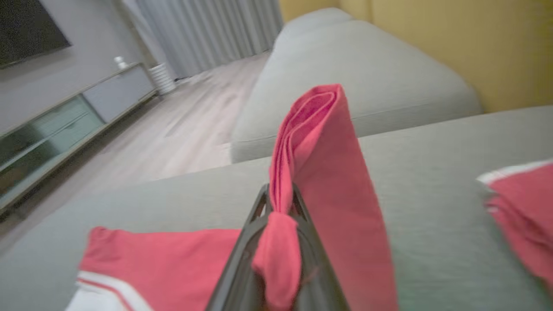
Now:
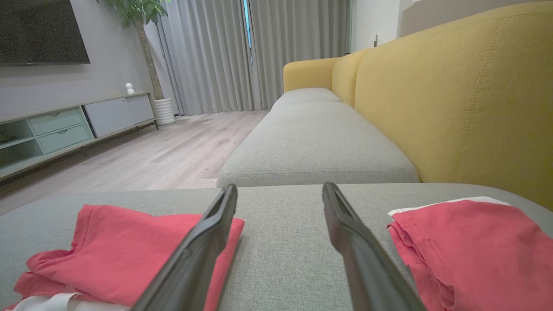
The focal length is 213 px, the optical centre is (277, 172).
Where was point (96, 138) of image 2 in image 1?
[105, 124]
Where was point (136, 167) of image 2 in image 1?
[151, 145]
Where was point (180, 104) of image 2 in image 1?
[177, 67]
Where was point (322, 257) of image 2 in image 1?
[390, 266]
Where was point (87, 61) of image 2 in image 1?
[67, 44]
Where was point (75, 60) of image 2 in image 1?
[56, 46]
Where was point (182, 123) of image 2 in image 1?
[184, 87]
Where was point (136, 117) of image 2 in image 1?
[137, 92]
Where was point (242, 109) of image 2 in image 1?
[241, 56]
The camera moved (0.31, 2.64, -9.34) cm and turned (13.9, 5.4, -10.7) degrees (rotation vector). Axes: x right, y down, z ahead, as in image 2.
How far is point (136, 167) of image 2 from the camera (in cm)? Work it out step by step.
Same point in image 1: (151, 145)
Lens distortion: small
Without the rotation = (151, 145) rotated by (-13.9, -5.4, 10.7) degrees = (127, 171)
Shift in x = 127 - 136 = -9 px, too small to triangulate
Depth by eye ≈ 163.4 cm
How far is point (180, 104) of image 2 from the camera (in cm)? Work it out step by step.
Same point in image 1: (177, 67)
Lens distortion: small
Without the rotation = (177, 67) rotated by (-13.9, -5.4, 10.7) degrees = (178, 105)
Shift in x = 178 - 180 = -2 px, too small to triangulate
Depth by eye ≈ 374.8 cm
